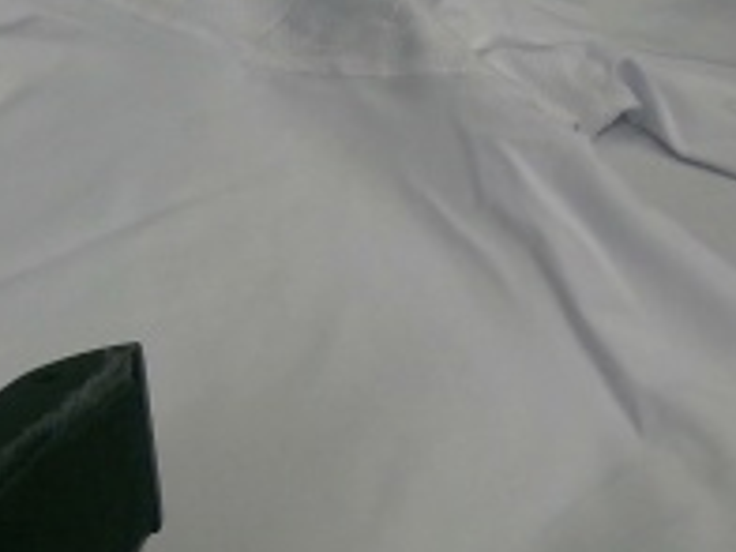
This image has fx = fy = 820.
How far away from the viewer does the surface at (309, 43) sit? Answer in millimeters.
290 millimeters
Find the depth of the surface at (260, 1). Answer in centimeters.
30.6 centimeters
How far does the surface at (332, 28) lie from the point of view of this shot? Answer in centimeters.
29.8 centimeters
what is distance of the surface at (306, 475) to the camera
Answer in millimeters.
176 millimeters
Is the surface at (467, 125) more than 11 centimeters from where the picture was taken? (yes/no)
yes
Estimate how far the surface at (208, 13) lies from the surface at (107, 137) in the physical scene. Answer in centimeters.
7.4 centimeters
